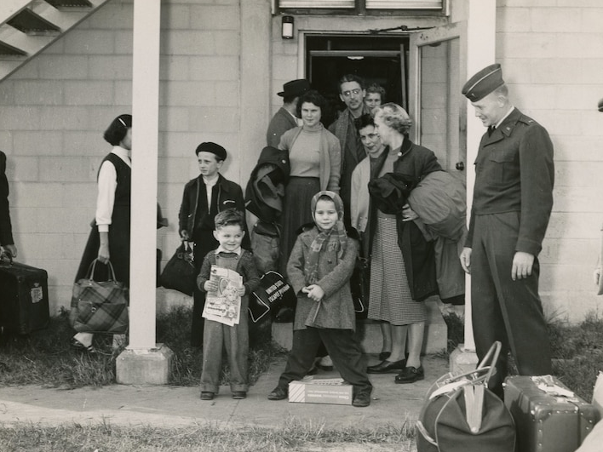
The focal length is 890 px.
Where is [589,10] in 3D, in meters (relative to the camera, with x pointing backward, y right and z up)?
(-7.95, 2.58, 1.93)

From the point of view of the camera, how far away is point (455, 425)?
372cm

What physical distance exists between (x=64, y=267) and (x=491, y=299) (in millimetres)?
4508

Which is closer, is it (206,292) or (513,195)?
(513,195)

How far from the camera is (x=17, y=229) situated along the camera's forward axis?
822 centimetres

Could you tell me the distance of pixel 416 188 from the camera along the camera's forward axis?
6411 mm

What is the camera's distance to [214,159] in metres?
6.97

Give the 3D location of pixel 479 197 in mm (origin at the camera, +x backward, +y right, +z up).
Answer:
(-5241, 1051, 171)

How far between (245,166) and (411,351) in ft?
7.86

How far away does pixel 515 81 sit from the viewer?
314 inches

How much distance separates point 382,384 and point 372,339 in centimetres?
87

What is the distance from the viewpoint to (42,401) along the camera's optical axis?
5.93m

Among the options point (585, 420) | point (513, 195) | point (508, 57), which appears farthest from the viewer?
point (508, 57)

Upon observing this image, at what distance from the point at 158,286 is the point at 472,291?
120 inches

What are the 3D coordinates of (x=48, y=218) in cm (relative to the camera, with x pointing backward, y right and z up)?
(-822, -233, 7)

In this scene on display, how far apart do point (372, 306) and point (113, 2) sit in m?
3.79

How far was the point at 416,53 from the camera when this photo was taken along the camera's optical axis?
8.06 m

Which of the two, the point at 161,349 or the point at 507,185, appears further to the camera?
the point at 161,349

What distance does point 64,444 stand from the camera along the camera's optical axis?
489 centimetres

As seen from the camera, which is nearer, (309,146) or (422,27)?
(309,146)

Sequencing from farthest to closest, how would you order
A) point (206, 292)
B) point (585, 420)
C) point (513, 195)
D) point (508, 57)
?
point (508, 57)
point (206, 292)
point (513, 195)
point (585, 420)

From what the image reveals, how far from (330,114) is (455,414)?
513 cm

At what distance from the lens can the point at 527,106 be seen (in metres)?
7.98
